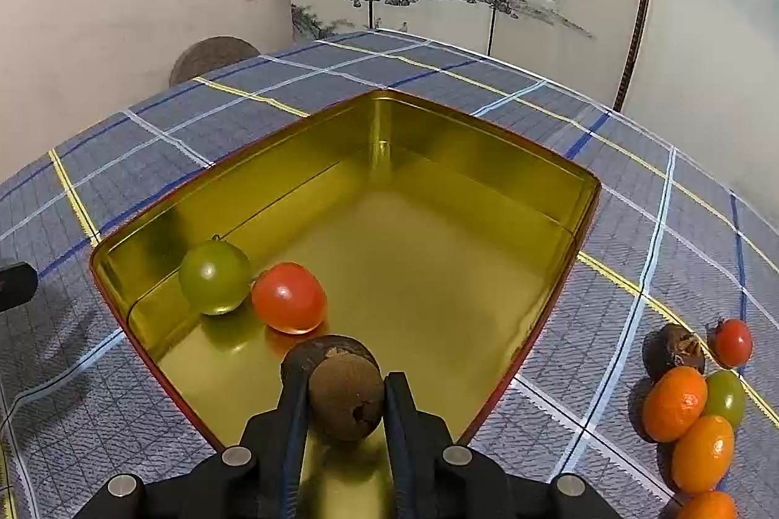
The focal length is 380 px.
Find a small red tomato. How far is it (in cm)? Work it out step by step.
Location: (286, 296)
Endpoints: (265, 271), (313, 328)
Size in the image = √((313 − 265)² + (328 − 271)²) = 75 px
Real size ≈ 3.4 cm
Distance = focal length × real size / size in the image = 380 × 3.4 / 75 = 17.2 cm
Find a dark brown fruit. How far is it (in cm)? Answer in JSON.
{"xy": [345, 383], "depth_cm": 10.5}
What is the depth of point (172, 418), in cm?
15.5
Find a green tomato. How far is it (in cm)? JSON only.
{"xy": [214, 274], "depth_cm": 16.9}
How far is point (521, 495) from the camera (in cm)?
6.3
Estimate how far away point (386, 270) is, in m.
0.21
